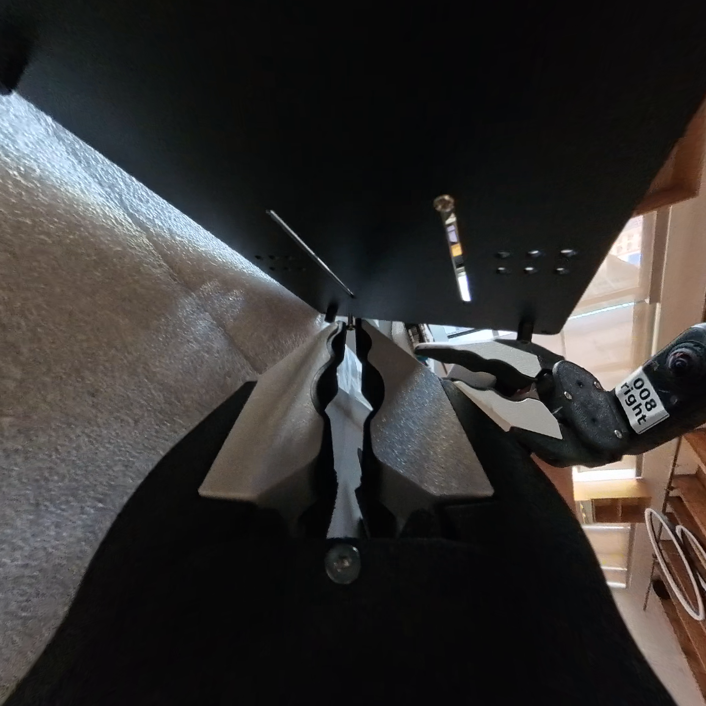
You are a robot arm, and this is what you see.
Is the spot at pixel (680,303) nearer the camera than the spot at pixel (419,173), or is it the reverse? The spot at pixel (419,173) is closer.
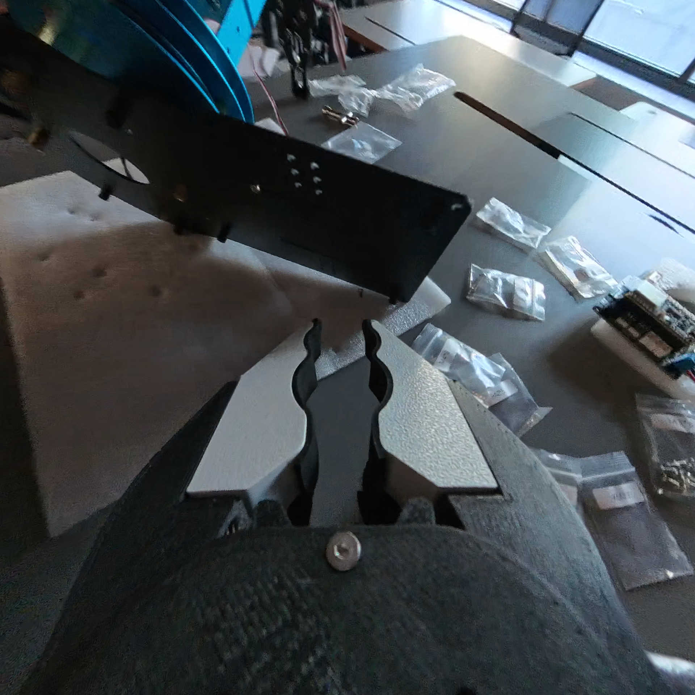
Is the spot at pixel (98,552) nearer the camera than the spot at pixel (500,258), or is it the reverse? The spot at pixel (98,552) is closer.
